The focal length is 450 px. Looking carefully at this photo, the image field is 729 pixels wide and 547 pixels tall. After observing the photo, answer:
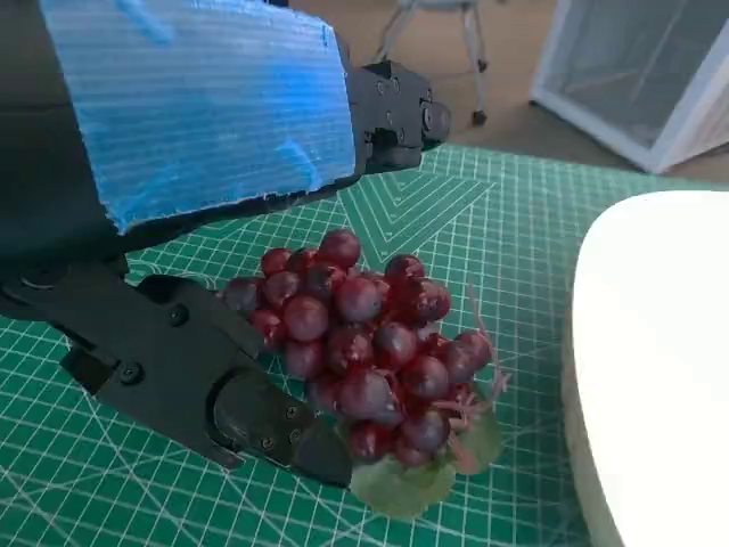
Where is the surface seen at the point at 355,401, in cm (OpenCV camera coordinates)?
(-0.2, 4.4, 15.9)

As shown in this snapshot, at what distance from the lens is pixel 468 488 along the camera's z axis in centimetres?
18.5

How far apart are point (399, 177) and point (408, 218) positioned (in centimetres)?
4.7

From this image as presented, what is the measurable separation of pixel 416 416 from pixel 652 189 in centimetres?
28.4

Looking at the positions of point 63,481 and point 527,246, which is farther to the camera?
point 527,246

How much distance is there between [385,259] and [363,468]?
0.126 metres

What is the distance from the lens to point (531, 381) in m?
0.221

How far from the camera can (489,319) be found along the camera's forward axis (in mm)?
245

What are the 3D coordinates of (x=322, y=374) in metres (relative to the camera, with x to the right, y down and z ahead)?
(-0.016, 0.039, 0.177)

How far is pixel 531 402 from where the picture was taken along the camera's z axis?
21.3 centimetres

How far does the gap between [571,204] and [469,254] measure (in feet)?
0.320

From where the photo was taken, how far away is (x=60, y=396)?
20.4 centimetres

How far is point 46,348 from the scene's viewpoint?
0.721ft

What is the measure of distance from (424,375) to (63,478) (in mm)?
153

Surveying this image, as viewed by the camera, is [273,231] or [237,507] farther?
[273,231]

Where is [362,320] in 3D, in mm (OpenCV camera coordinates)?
(0, 17, 175)

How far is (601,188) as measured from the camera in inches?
13.01

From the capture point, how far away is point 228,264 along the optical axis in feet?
0.861

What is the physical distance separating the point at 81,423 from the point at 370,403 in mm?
135

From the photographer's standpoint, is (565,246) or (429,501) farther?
(565,246)

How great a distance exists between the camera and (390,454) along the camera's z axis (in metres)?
0.180
